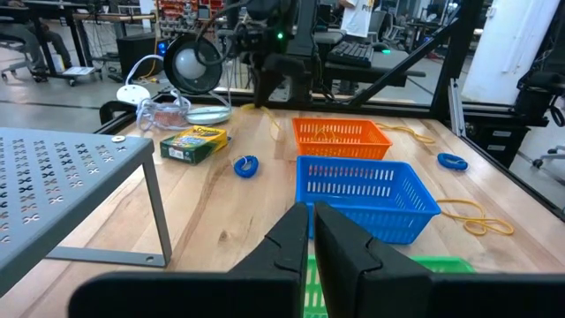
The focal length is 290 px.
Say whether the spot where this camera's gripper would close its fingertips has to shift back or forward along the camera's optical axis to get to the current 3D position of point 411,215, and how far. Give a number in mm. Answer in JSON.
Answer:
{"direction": "forward", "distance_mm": 188}

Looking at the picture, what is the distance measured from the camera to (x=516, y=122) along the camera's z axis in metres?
0.734

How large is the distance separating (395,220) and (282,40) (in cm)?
35.0

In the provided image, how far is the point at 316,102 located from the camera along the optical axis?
757 millimetres

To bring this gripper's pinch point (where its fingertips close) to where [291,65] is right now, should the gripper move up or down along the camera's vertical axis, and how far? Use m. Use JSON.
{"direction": "up", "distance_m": 0.175}

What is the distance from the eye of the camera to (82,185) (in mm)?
167

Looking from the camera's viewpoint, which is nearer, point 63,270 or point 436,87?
point 63,270

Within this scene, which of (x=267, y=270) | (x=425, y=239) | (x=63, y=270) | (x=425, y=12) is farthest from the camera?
(x=425, y=12)

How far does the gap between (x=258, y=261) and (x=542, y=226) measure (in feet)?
1.539

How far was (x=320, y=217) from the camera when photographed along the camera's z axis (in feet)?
0.298

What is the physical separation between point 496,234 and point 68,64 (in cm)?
457.0

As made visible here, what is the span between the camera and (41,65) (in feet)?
11.583

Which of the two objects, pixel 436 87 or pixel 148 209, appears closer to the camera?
pixel 148 209

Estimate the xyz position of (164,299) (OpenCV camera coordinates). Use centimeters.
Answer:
(-1.5, 1.7, 3.5)

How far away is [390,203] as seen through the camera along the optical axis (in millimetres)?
391

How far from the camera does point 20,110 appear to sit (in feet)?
9.396

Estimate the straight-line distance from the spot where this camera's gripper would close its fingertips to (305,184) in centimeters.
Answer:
27.8

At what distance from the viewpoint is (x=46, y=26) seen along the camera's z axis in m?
3.492

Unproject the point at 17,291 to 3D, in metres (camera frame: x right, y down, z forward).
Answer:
(-0.237, 0.115, 0.251)

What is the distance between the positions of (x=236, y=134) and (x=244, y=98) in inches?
8.34

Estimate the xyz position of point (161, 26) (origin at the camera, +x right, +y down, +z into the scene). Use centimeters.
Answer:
(-233.3, -256.1, 534.1)

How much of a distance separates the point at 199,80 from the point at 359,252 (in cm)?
55.5

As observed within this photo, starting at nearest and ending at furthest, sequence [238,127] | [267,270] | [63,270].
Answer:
[267,270] < [63,270] < [238,127]

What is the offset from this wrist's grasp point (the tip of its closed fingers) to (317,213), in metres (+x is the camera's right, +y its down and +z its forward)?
(0.001, -0.002, -0.014)

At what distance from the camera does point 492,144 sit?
0.759 metres

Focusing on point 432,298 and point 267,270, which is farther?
point 267,270

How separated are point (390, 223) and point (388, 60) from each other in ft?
3.450
